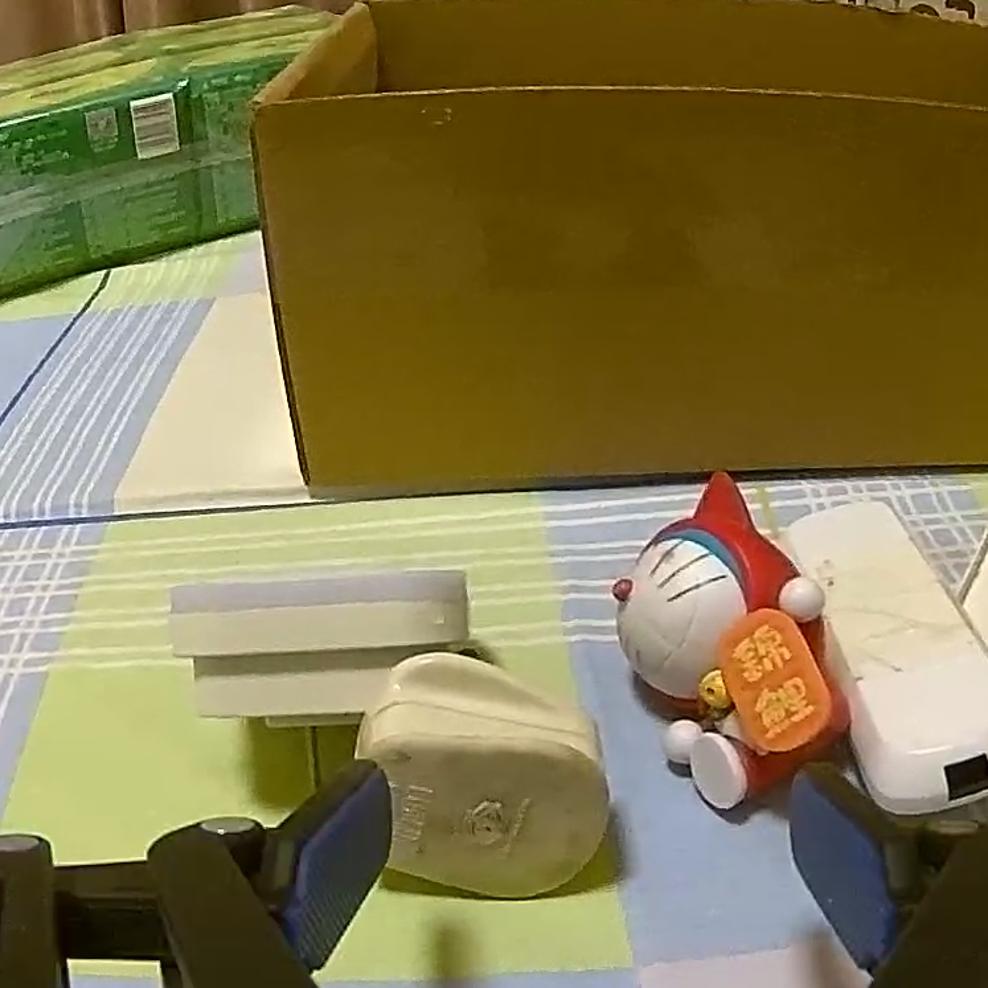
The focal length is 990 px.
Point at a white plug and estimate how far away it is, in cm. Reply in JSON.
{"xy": [490, 778], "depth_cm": 17.9}
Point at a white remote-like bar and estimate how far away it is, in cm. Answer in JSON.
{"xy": [913, 679], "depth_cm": 21.6}
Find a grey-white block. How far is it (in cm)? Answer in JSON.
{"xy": [318, 632], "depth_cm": 18.8}
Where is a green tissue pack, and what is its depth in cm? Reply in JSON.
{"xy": [106, 150], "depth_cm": 42.5}
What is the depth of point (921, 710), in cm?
20.8
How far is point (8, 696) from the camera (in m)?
0.236
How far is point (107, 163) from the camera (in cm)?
42.9
